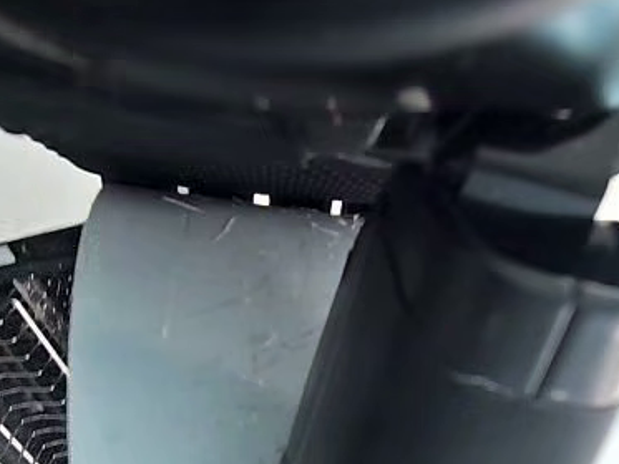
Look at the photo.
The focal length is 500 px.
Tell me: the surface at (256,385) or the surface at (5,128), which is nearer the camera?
the surface at (5,128)
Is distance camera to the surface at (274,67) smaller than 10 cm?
yes
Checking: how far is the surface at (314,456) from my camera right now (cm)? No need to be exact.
6 cm
